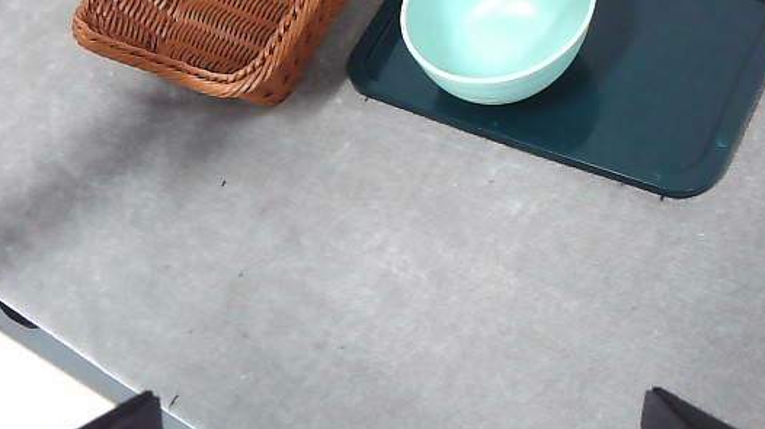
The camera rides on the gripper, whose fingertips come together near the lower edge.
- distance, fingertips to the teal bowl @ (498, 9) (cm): 39.6
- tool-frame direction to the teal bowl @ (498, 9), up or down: up
